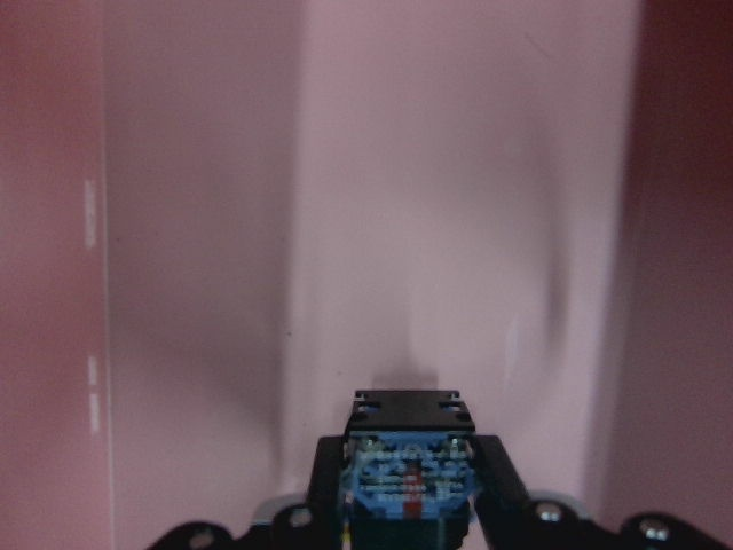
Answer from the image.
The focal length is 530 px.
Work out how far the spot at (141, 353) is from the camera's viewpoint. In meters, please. 0.169 m from the camera.
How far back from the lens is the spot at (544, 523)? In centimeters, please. Close to 10.8 cm.
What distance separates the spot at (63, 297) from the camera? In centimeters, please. Its depth is about 15.5 cm.
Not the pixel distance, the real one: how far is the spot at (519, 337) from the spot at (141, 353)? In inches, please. About 4.7 in.
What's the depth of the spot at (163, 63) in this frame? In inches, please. The camera is 6.1 in from the spot at (163, 63).
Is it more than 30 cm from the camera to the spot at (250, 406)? No.
